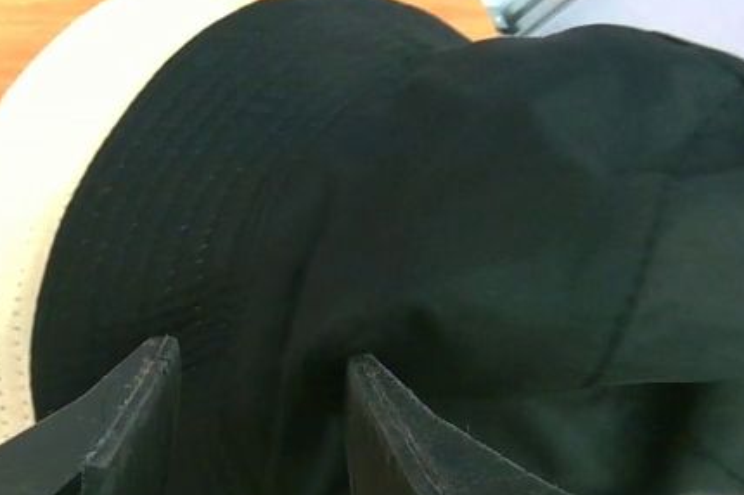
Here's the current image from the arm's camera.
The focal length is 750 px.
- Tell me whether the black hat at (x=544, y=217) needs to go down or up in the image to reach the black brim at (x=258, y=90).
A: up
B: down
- A
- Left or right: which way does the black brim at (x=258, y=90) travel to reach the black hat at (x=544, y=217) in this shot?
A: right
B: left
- A
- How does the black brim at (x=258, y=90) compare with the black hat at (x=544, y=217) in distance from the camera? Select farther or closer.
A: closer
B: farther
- B
